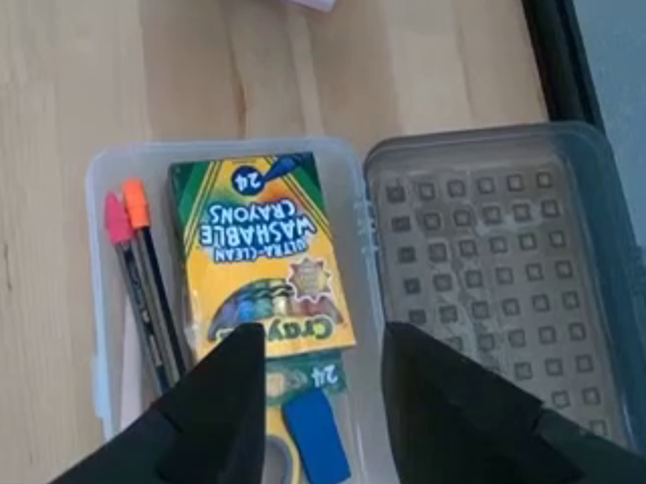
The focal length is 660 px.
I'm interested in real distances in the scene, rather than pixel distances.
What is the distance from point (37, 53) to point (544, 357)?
313 mm

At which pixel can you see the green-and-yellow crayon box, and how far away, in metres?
(257,261), 0.297 metres

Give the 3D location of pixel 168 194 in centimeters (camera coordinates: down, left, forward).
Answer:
(-2.3, 7.6, 31.4)

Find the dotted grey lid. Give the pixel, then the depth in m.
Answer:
[509, 281], 0.368 m

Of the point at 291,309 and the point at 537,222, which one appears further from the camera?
the point at 537,222

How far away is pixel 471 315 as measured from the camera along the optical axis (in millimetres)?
359

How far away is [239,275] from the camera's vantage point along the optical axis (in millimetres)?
293

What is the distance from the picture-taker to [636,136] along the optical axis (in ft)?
4.835

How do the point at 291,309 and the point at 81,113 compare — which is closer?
the point at 291,309

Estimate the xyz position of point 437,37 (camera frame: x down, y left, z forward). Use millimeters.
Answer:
(-126, -69, 409)

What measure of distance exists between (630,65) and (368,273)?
1.429 meters

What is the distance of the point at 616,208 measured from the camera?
1.200 ft

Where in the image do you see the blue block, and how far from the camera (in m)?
(315, 436), 0.308 m

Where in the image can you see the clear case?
(105, 230)

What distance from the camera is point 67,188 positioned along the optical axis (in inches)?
12.39

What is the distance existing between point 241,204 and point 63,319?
0.333ft

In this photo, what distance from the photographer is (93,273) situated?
0.307 metres

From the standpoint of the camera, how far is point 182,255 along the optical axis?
0.297 metres

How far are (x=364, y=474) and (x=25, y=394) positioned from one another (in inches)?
6.54

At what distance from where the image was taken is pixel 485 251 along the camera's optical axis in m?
0.369

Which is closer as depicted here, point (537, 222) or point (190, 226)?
point (190, 226)
